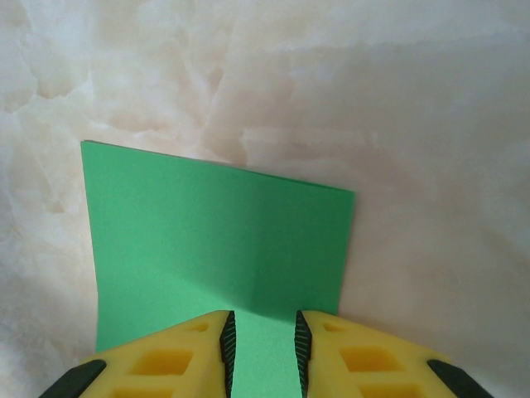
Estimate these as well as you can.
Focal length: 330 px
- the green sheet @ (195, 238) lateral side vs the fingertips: Left
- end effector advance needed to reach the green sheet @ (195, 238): 17 mm
